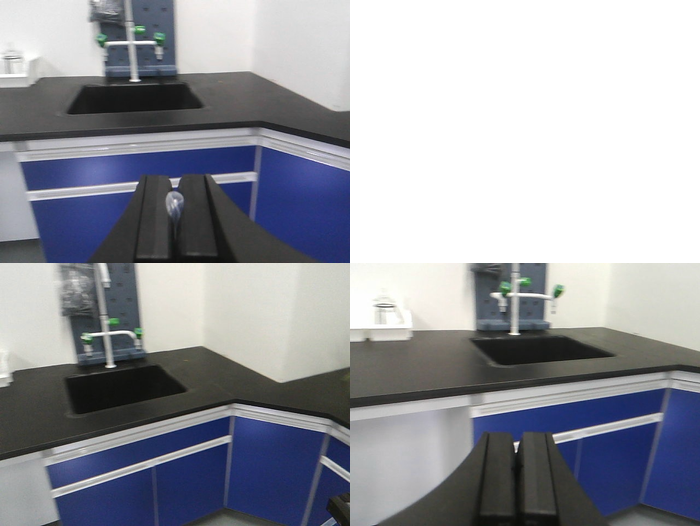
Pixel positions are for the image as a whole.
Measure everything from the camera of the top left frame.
Input: Can you tell how far the blue cabinet fronts at pixel [137, 165] is from the camera, in inches? Round it.
Output: Close to 36 in.
Input: What distance separates the point at [329, 82] from the camera, in inches? Round it.
Output: Looks like 39 in.
Input: Between the point at [51, 159] and the point at [241, 140], how much farther out is the latter, in inches? Round it.
Output: It's 6 in deeper.
